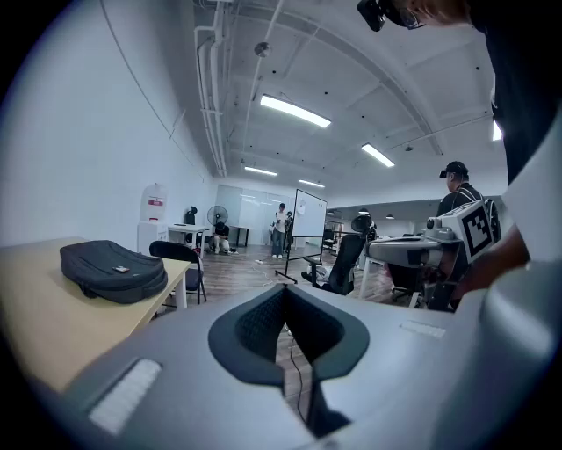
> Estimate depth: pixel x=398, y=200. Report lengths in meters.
around 3.097 m
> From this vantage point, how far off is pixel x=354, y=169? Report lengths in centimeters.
around 437.5 cm
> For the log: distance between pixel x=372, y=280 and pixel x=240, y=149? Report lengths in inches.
around 210.3 in
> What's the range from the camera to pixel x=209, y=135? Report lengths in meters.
around 2.169 m
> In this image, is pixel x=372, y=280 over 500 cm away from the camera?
no
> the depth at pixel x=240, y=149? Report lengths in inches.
around 161.3 in
